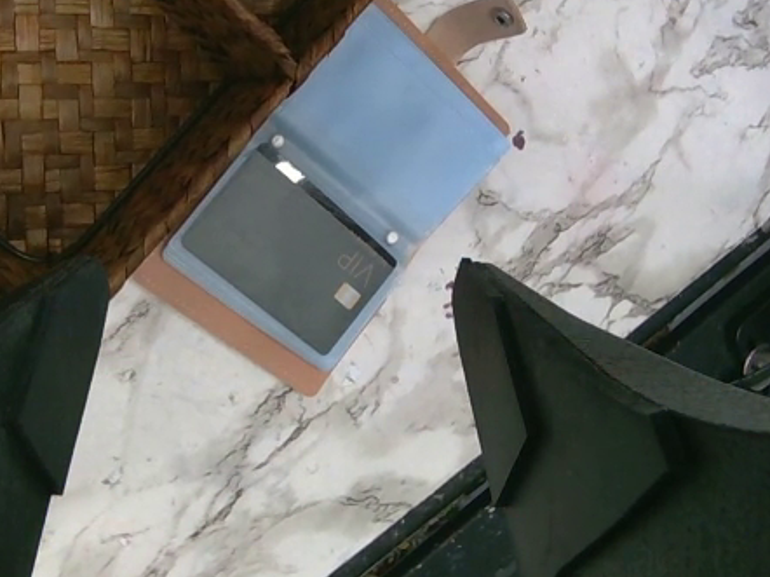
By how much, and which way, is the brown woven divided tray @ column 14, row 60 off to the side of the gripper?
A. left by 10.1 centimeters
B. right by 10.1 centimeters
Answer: A.
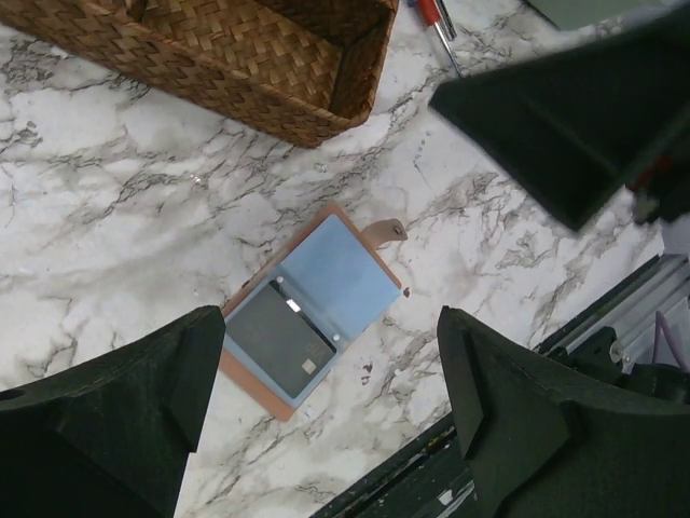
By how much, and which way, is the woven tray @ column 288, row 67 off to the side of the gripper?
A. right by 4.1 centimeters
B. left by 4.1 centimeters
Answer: B.
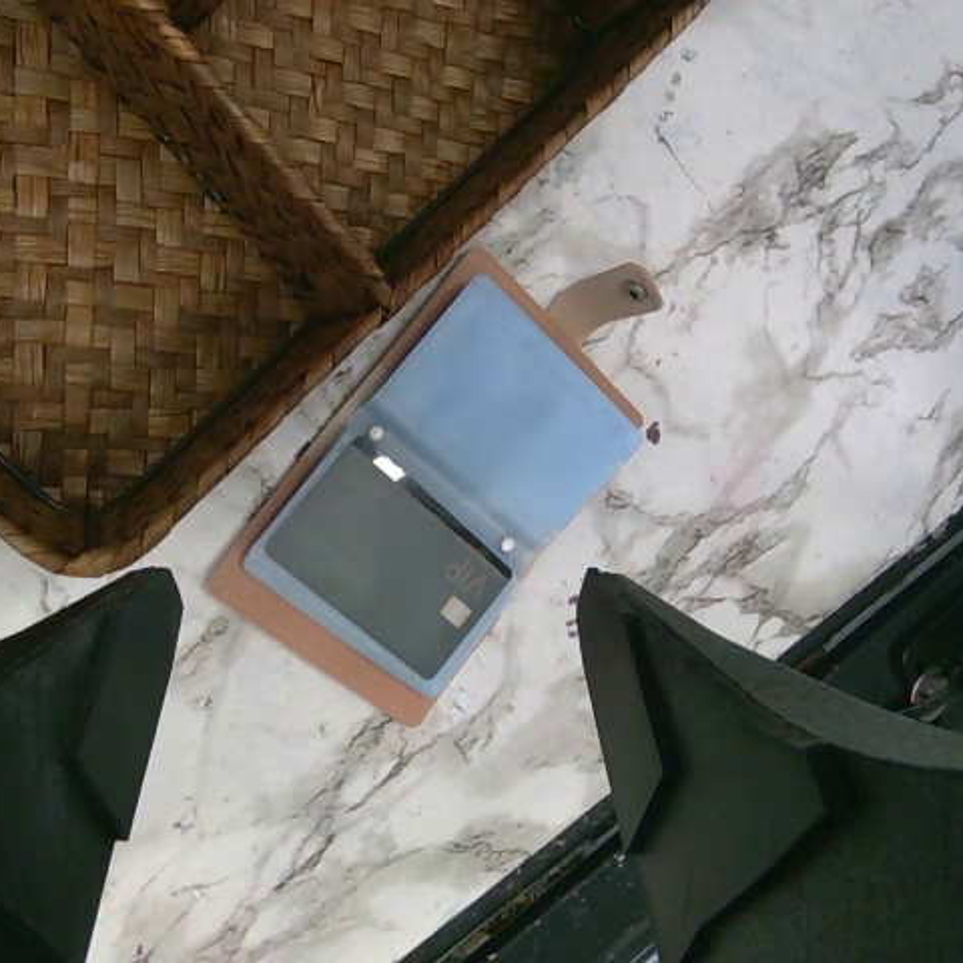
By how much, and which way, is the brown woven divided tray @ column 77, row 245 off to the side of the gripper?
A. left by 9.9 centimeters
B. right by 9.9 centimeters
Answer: A.
